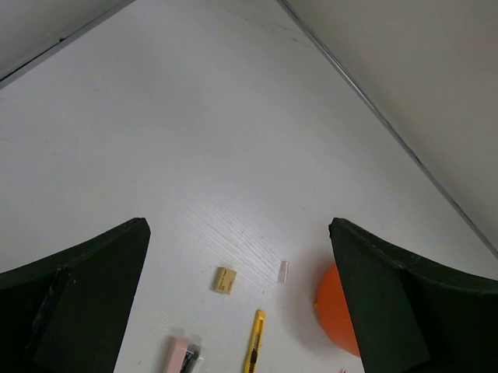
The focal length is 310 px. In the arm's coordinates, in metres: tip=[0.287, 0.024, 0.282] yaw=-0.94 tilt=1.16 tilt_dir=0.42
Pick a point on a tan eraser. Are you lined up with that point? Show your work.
Tan eraser: at (225, 280)
Going straight down, the gripper lands at: (153, 246)
Offset right in the picture ≈ 0.095 m
Offset up in the picture ≈ -0.045 m
Picture right, in the arm's axes = (cos(yaw), sin(yaw)) = (cos(-0.94), sin(-0.94)) = (0.590, -0.808)
Picture up, in the arm's axes = (-sin(yaw), cos(yaw)) = (0.808, 0.590)
Move = offset right · picture right + offset up · picture up = 0.095 · (0.590, -0.808) + (-0.045) · (0.808, 0.590) = (0.020, -0.103) m
New position = tip + move = (0.287, 0.024) + (0.020, -0.103) = (0.307, -0.079) m
Length of the move = √(0.020² + (-0.103)²) = 0.105 m
Lined up (within 0.02 m)? 0.105 ≥ 0.02, so no
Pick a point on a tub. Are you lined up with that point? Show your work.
Tub: at (282, 271)
Going straight down, the gripper lands at: (153, 246)
Offset right in the picture ≈ 0.193 m
Offset up in the picture ≈ -0.034 m
Picture right, in the arm's axes = (cos(yaw), sin(yaw)) = (cos(-0.94), sin(-0.94)) = (0.590, -0.808)
Picture up, in the arm's axes = (-sin(yaw), cos(yaw)) = (0.808, 0.590)
Move = offset right · picture right + offset up · picture up = 0.193 · (0.590, -0.808) + (-0.034) · (0.808, 0.590) = (0.086, -0.176) m
New position = tip + move = (0.287, 0.024) + (0.086, -0.176) = (0.373, -0.152) m
Length of the move = √(0.086² + (-0.176)²) = 0.196 m
Lined up (within 0.02 m)? 0.196 ≥ 0.02, so no
